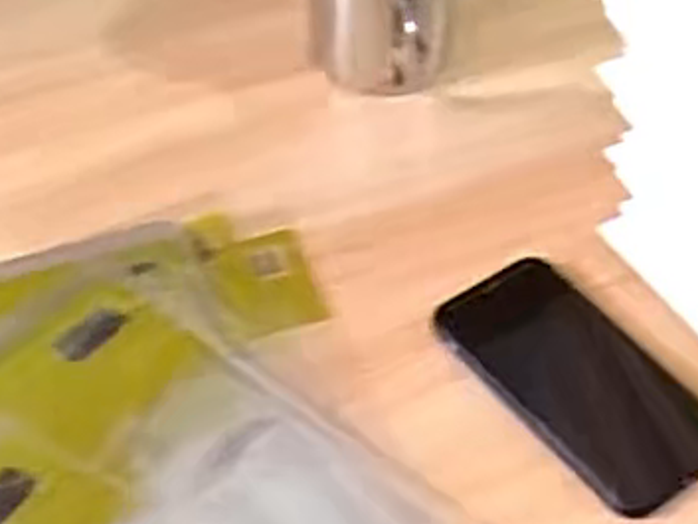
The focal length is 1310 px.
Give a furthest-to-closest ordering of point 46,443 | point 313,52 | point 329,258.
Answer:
point 313,52
point 329,258
point 46,443

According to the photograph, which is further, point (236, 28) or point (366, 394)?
point (236, 28)

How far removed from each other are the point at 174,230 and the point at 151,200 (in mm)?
32

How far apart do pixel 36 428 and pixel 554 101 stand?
14.02 inches

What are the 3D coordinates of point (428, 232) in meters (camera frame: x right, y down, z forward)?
(0.044, -0.016, 0.725)

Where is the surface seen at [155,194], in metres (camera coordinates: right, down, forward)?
(-0.105, -0.036, 0.720)

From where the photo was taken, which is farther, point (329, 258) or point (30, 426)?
point (329, 258)

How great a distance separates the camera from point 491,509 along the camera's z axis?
589 millimetres

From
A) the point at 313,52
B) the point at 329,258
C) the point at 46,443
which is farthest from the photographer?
the point at 313,52

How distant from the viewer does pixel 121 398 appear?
24.36 inches

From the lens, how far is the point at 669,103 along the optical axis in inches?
25.04

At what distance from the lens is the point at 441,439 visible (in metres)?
0.61

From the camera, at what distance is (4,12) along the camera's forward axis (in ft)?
3.07

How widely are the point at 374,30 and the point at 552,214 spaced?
0.478 feet

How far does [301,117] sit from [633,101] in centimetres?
20.4

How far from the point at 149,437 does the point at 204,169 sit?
0.18 metres

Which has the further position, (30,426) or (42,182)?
(42,182)

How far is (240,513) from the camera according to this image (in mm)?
574

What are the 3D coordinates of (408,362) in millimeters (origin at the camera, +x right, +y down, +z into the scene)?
(29, 50, 639)

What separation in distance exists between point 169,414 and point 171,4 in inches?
11.92

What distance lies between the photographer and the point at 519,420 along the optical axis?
2.028 feet

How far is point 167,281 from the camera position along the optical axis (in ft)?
2.18

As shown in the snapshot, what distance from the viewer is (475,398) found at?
62.5cm
